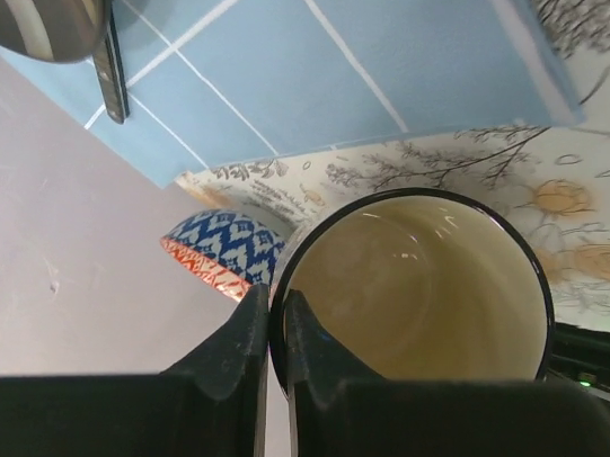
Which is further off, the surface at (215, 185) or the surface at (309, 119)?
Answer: the surface at (215, 185)
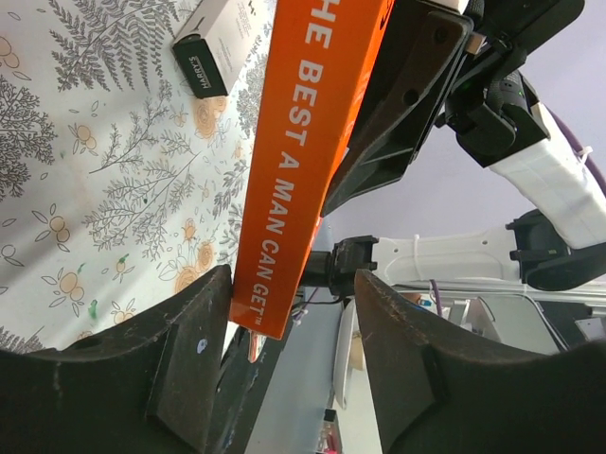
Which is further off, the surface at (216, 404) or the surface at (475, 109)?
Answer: the surface at (216, 404)
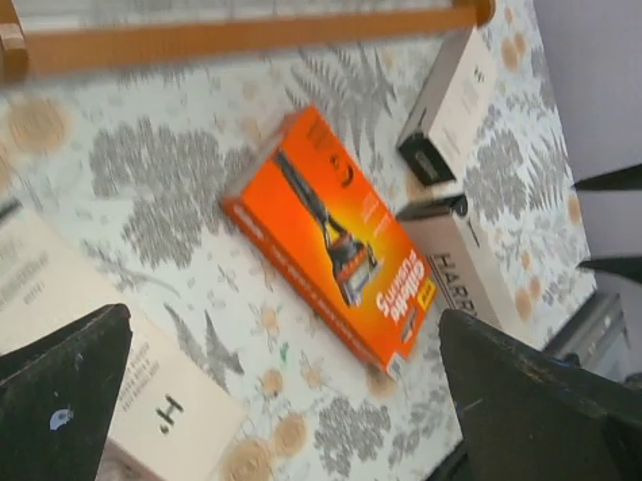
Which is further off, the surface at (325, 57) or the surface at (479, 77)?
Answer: the surface at (479, 77)
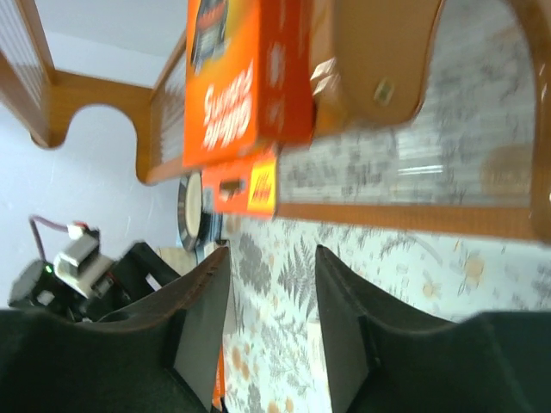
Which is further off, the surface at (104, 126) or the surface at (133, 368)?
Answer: the surface at (104, 126)
